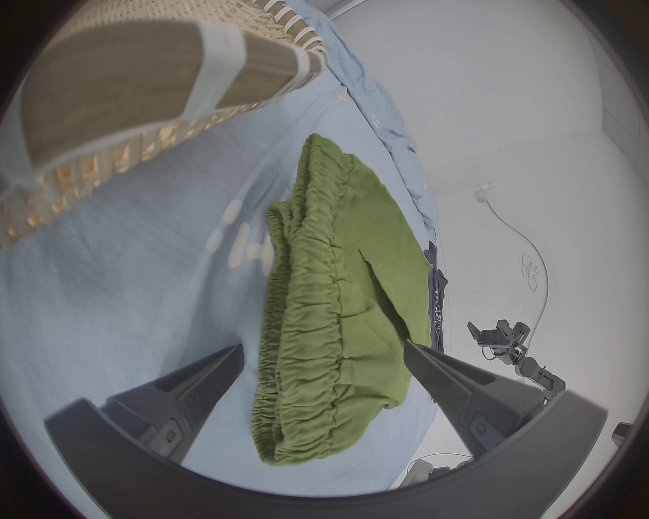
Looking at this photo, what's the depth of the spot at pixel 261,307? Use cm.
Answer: Approximately 9.7 cm
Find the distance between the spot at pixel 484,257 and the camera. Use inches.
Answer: Approximately 32.0 in
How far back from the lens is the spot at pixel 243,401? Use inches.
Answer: Approximately 2.9 in
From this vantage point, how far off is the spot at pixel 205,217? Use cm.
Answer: Approximately 7.8 cm
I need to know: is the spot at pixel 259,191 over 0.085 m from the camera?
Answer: Yes
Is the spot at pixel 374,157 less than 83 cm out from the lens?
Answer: Yes
